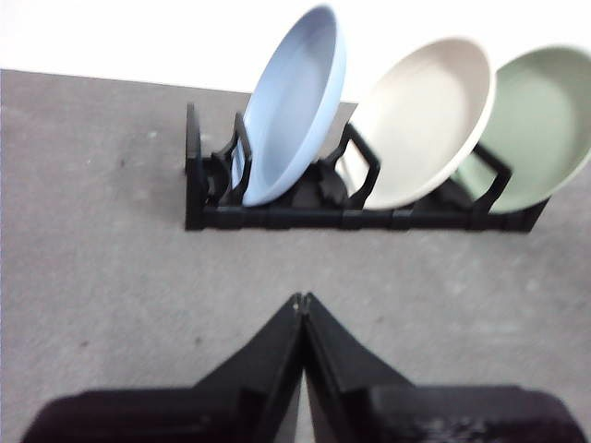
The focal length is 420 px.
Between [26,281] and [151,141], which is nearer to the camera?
[26,281]

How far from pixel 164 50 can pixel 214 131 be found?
193 mm

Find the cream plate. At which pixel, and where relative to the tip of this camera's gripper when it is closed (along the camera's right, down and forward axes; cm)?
(425, 121), offset (13.5, -14.1, 34.2)

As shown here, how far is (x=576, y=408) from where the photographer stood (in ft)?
1.02

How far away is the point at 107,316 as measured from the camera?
303mm

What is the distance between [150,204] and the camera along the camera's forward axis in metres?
0.42

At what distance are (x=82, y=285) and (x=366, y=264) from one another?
0.24 meters

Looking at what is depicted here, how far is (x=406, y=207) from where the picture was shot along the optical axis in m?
0.46

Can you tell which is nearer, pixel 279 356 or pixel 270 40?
pixel 279 356

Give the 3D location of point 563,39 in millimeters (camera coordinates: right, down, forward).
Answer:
(521, -365, 837)

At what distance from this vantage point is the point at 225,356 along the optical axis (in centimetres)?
29.3

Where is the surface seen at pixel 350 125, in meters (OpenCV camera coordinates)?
(0.056, -0.114, 0.489)

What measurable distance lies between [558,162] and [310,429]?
0.38 metres

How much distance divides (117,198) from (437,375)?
1.088 feet

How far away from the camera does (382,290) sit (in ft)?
1.24

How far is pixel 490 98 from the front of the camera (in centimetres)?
38.4

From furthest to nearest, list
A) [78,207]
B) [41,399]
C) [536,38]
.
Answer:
[536,38]
[78,207]
[41,399]

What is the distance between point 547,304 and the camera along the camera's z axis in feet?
1.33
